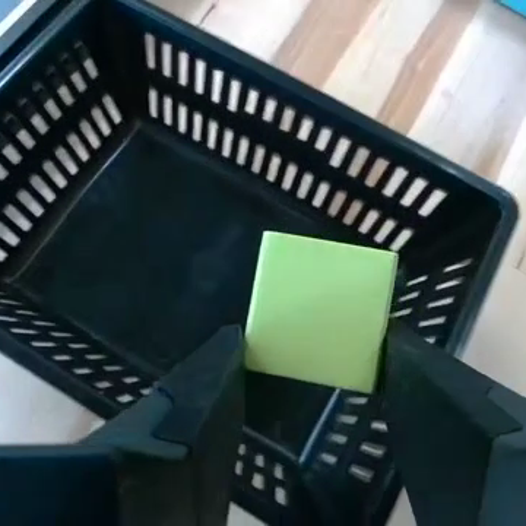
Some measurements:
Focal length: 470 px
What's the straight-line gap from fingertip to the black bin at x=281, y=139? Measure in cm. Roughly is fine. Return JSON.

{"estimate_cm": 8}

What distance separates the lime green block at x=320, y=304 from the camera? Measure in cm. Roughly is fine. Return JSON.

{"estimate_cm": 10}

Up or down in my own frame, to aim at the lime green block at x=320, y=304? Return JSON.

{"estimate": "up"}

